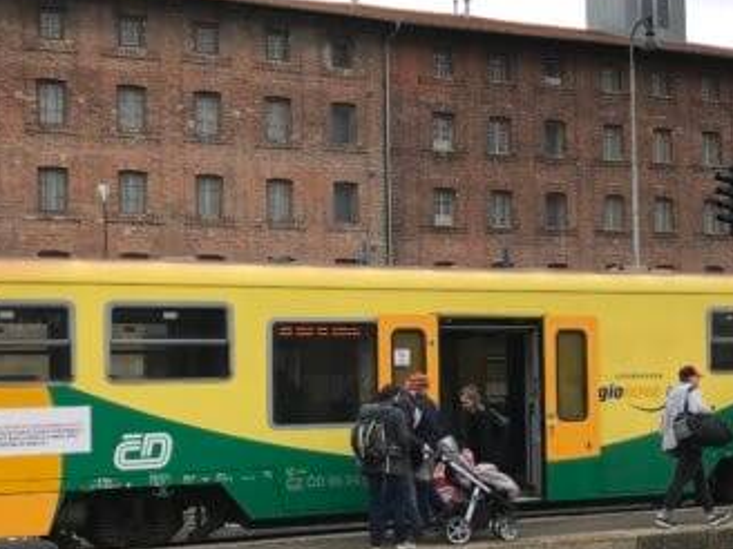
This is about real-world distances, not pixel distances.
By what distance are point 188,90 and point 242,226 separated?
213 inches

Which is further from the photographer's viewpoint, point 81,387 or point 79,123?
point 79,123

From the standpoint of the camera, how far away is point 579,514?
1352 cm

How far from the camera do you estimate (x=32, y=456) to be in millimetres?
11028

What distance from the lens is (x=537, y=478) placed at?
12.8m

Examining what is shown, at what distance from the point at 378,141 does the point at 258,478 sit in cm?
3489

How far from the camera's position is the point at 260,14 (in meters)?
44.8

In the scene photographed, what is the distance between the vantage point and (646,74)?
50.0 metres

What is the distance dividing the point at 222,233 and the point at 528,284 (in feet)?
104

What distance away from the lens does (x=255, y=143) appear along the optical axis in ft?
145

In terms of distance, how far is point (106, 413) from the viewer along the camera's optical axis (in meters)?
11.3

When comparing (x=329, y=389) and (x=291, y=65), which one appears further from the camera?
(x=291, y=65)

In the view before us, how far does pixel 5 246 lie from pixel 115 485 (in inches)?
1253

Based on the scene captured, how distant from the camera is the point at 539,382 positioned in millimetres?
12729

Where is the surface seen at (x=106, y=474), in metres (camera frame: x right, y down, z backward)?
(-2.54, 1.96, -11.21)

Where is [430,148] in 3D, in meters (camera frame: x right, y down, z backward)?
(2.56, -5.03, -46.41)

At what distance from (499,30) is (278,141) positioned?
33.7 feet

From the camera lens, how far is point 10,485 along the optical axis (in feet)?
35.8

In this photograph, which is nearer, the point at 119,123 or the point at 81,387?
the point at 81,387

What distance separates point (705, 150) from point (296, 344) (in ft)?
139

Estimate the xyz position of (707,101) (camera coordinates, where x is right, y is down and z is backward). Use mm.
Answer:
(15058, -7627, -50926)
